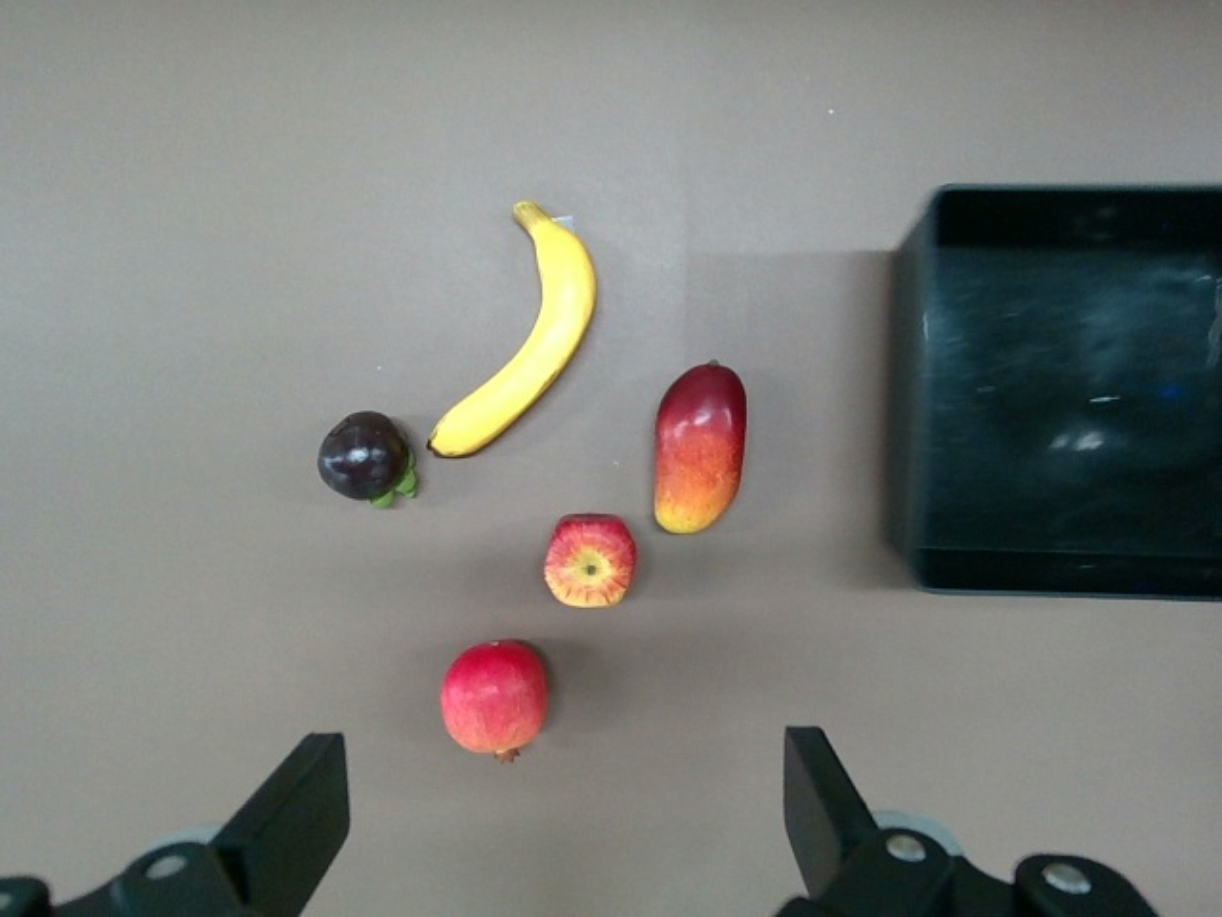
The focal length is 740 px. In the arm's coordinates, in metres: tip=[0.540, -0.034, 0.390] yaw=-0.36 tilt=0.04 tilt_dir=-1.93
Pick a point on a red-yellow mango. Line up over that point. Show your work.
Red-yellow mango: pixel (697, 447)
Going straight down, the gripper lands at: (603, 484)
Gap right in the image ≈ 0.065 m
Gap up in the image ≈ 0.031 m
Image right, in the arm's axes = (cos(yaw), sin(yaw)) = (cos(-0.36), sin(-0.36)) = (0.936, -0.352)
Image up, in the arm's axes = (-sin(yaw), cos(yaw)) = (0.352, 0.936)
Move = gap right * image right + gap up * image up = 0.065 * (0.936, -0.352) + 0.031 * (0.352, 0.936) = (0.072, 0.006) m
Goal = tip + move = (0.540, -0.034) + (0.072, 0.006) = (0.612, -0.028) m
Length of the move = sqrt(0.072^2 + 0.006^2) = 0.072 m
Lined up before moving (within 0.02 m)? 0.072 >= 0.02, so no
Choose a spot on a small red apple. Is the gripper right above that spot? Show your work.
Small red apple: pixel (590, 560)
Going straight down, the gripper lands at: (603, 484)
Gap right in the image ≈ -0.009 m
Gap up in the image ≈ -0.044 m
Image right, in the arm's axes = (cos(yaw), sin(yaw)) = (cos(-0.36), sin(-0.36)) = (0.936, -0.352)
Image up, in the arm's axes = (-sin(yaw), cos(yaw)) = (0.352, 0.936)
Move = gap right * image right + gap up * image up = -0.009 * (0.936, -0.352) + (-0.044) * (0.352, 0.936) = (-0.024, -0.038) m
Goal = tip + move = (0.540, -0.034) + (-0.024, -0.038) = (0.516, -0.072) m
Length of the move = sqrt((-0.024)^2 + (-0.038)^2) = 0.045 m
Lined up (within 0.02 m)? 0.045 >= 0.02, so no
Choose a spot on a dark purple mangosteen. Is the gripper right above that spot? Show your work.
Dark purple mangosteen: pixel (365, 459)
Going straight down, the gripper lands at: (603, 484)
Gap right in the image ≈ -0.160 m
Gap up in the image ≈ 0.028 m
Image right, in the arm's axes = (cos(yaw), sin(yaw)) = (cos(-0.36), sin(-0.36)) = (0.936, -0.352)
Image up, in the arm's axes = (-sin(yaw), cos(yaw)) = (0.352, 0.936)
Move = gap right * image right + gap up * image up = -0.160 * (0.936, -0.352) + 0.028 * (0.352, 0.936) = (-0.140, 0.083) m
Goal = tip + move = (0.540, -0.034) + (-0.140, 0.083) = (0.400, 0.049) m
Length of the move = sqrt((-0.140)^2 + 0.083^2) = 0.163 m
Lined up (within 0.02 m)? 0.163 >= 0.02, so no
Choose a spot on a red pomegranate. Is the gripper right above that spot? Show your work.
Red pomegranate: pixel (495, 698)
Going straight down, the gripper lands at: (603, 484)
Gap right in the image ≈ -0.077 m
Gap up in the image ≈ -0.138 m
Image right, in the arm's axes = (cos(yaw), sin(yaw)) = (cos(-0.36), sin(-0.36)) = (0.936, -0.352)
Image up, in the arm's axes = (-sin(yaw), cos(yaw)) = (0.352, 0.936)
Move = gap right * image right + gap up * image up = -0.077 * (0.936, -0.352) + (-0.138) * (0.352, 0.936) = (-0.121, -0.102) m
Goal = tip + move = (0.540, -0.034) + (-0.121, -0.102) = (0.419, -0.136) m
Length of the move = sqrt((-0.121)^2 + (-0.102)^2) = 0.158 m
Lined up (within 0.02 m)? 0.158 >= 0.02, so no
